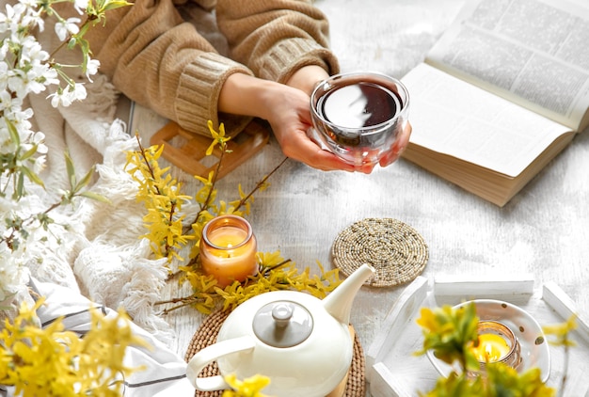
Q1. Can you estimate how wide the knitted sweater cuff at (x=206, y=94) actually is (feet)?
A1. 0.3 feet

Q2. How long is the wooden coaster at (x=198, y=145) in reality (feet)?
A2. 0.5 feet

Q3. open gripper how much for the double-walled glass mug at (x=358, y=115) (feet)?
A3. 0.3 feet

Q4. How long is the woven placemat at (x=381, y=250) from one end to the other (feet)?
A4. 0.4 feet

